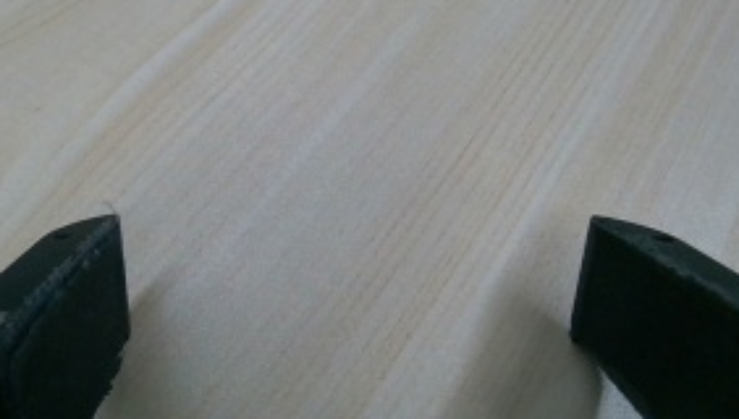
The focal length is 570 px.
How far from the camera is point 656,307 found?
3.13 inches

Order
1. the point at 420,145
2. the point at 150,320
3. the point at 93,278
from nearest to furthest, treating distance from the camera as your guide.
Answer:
the point at 93,278 → the point at 150,320 → the point at 420,145

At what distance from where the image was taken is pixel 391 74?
0.132 meters

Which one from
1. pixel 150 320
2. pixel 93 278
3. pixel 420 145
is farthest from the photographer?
pixel 420 145

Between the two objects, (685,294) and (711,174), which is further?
(711,174)

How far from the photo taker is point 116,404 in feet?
0.301

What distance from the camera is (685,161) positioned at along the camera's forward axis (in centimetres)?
12.8

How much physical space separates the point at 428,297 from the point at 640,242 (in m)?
0.037

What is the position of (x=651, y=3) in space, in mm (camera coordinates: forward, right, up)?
(151, 70, 52)

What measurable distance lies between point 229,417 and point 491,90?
0.089 meters

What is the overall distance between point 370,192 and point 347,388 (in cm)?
3.9

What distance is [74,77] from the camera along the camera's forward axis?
12.3 cm

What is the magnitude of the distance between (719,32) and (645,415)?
0.354 feet

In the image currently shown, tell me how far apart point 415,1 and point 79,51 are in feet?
0.271

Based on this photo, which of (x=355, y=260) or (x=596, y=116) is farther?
(x=596, y=116)

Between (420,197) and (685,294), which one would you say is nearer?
(685,294)

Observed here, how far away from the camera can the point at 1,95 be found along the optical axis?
0.390ft

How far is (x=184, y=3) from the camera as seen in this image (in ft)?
0.450

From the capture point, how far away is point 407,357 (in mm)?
101

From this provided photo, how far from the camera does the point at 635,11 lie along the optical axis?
149 mm

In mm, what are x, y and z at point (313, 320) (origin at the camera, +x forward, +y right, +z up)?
(103, -10, -20)

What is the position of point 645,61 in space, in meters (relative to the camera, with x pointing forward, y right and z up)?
(0.141, 0.064, 0.035)

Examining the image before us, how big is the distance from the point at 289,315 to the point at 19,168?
0.065 meters
